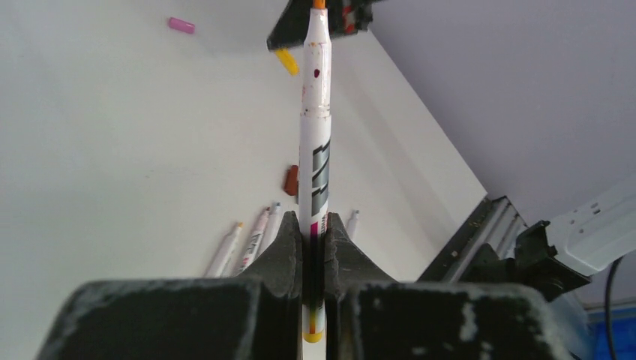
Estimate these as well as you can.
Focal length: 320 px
the spot at 264,78 observed depth - 46.3 cm
closest between the spot at 330,250 and the spot at 562,222 - the spot at 330,250
lens-to-spot at 345,123 distance - 52.3 cm
depth margin the spot at 397,160 over the spot at 10,244 - 33.4 cm
3D dist the spot at 330,250 to the spot at 397,160 - 48.4 cm
the spot at 293,193 depth value - 38.9 cm
Distance (the spot at 562,222, the spot at 293,193) - 33.7 cm
straight-line distance the spot at 345,123 to the spot at 264,78 - 14.6 cm
